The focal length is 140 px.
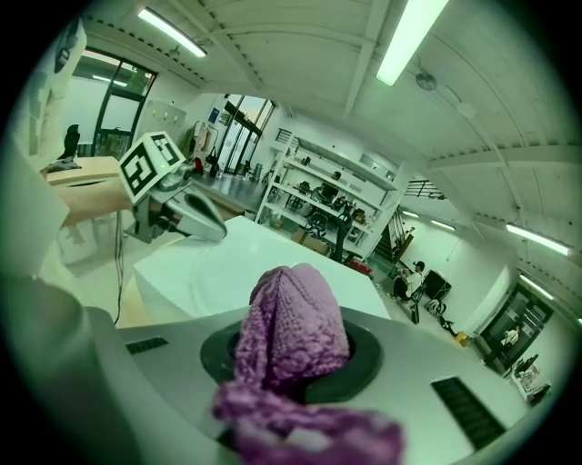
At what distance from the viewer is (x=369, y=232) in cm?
218.5

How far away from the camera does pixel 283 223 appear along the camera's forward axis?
3.091 metres

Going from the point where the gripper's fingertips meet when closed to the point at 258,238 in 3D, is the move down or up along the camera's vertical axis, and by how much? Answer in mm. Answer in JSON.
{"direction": "up", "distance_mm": 42}

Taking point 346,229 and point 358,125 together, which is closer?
point 346,229

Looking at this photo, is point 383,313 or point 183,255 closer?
point 183,255

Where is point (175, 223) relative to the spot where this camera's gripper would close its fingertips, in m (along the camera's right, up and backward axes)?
(-0.175, 0.068, -0.064)

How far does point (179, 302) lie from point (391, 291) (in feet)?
12.886

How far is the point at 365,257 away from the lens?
2.369 meters

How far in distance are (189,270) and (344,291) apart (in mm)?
303

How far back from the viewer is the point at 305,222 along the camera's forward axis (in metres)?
2.252

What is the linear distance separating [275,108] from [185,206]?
30.753 feet

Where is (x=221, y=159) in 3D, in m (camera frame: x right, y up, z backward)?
(-3.119, 3.191, -5.034)

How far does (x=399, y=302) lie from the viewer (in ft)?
8.569

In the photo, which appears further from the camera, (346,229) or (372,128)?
(372,128)

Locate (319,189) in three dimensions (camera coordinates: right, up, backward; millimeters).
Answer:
(446, 796, -2354)

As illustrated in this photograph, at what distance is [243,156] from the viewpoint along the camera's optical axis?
631.0 cm

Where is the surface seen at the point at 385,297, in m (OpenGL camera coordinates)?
(2.033, -1.429, -2.600)

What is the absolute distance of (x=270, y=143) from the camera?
23.217ft

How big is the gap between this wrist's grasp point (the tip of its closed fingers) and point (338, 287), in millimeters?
232

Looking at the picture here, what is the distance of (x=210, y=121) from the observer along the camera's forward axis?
319.3 cm

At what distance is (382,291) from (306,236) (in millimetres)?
2334

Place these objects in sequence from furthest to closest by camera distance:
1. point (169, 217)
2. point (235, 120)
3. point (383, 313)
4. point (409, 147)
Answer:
point (235, 120) > point (409, 147) > point (383, 313) > point (169, 217)

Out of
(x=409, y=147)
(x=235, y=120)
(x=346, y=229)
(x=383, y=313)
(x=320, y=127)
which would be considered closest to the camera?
(x=383, y=313)

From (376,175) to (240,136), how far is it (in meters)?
6.225

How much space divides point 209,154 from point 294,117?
5.547 m

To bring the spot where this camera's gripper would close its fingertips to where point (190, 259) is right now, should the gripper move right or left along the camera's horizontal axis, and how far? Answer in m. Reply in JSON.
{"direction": "left", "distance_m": 0.147}

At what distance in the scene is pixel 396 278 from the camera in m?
2.697
